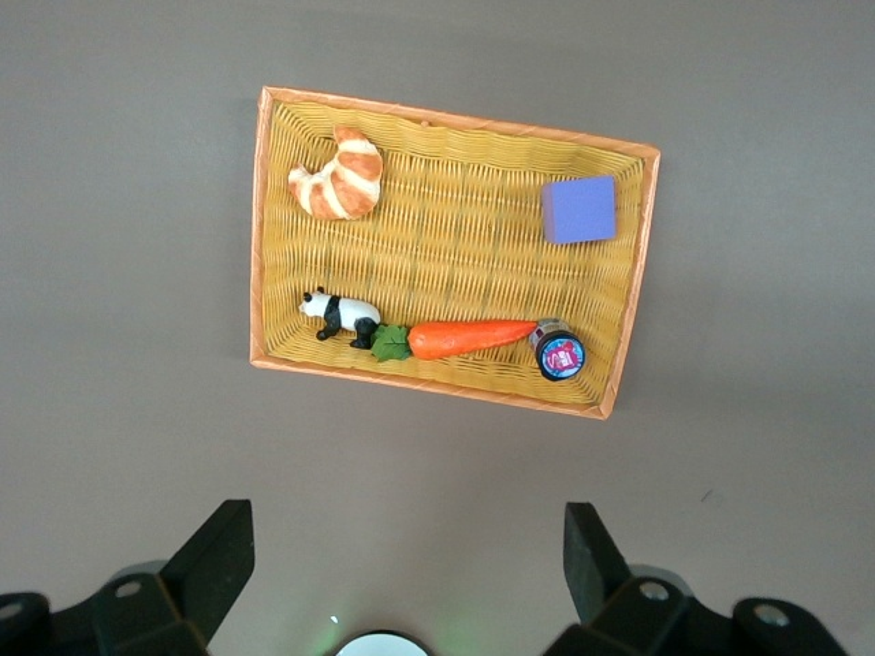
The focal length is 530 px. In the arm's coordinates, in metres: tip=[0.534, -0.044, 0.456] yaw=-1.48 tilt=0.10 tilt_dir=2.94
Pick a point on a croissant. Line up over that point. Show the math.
Croissant: at (345, 190)
Going straight down, the gripper lands at: (444, 315)
Offset right in the picture ≈ -0.097 m
Offset up in the picture ≈ 0.137 m
Picture right, in the arm's axes = (cos(yaw), sin(yaw)) = (cos(-1.48), sin(-1.48)) = (0.091, -0.996)
Picture up, in the arm's axes = (-sin(yaw), cos(yaw)) = (0.996, 0.091)
Move = offset right × picture right + offset up × picture up = -0.097 × (0.091, -0.996) + 0.137 × (0.996, 0.091) = (0.128, 0.109) m
New position = tip + move = (0.534, -0.044) + (0.128, 0.109) = (0.662, 0.065) m
Length of the move = √(0.128² + 0.109²) = 0.168 m
Lined up already (within 0.02 m)? 0.168 ≥ 0.02, so no
